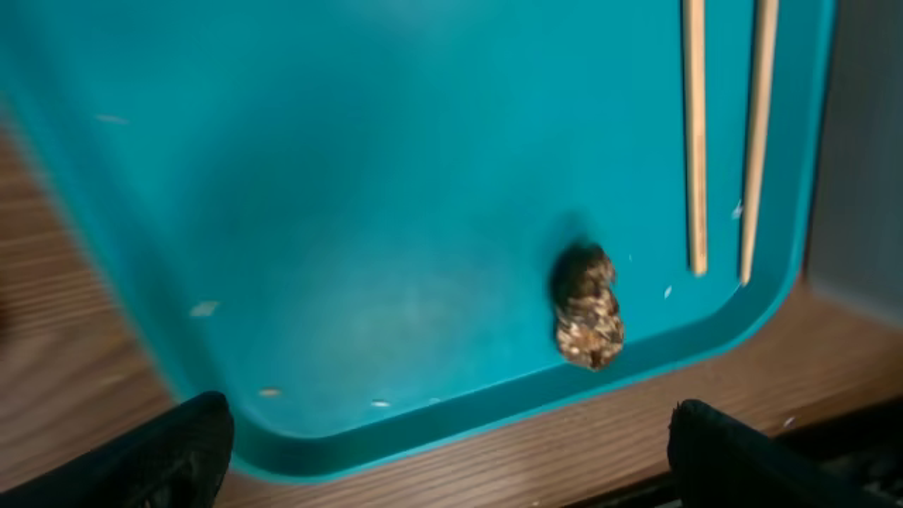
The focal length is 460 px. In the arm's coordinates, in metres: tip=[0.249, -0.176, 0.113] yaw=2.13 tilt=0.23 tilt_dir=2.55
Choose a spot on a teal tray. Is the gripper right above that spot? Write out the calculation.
Teal tray: pixel (333, 164)
Going straight down, the gripper lands at: (395, 240)
Gap right in the image ~ -0.024 m
Gap up in the image ~ 0.034 m
Image right, in the arm's axes = (cos(yaw), sin(yaw)) = (cos(2.13), sin(2.13)) = (-0.531, 0.848)
Image up, in the arm's axes = (-sin(yaw), cos(yaw)) = (-0.848, -0.531)
Move = gap right * image right + gap up * image up = -0.024 * (-0.531, 0.848) + 0.034 * (-0.848, -0.531) = (-0.016, -0.038) m
Goal = tip + move = (0.249, -0.176) + (-0.016, -0.038) = (0.233, -0.214) m
Distance to move = sqrt((-0.016)**2 + (-0.038)**2) = 0.041 m
Lined up (within 0.02 m)? 0.041 >= 0.02, so no
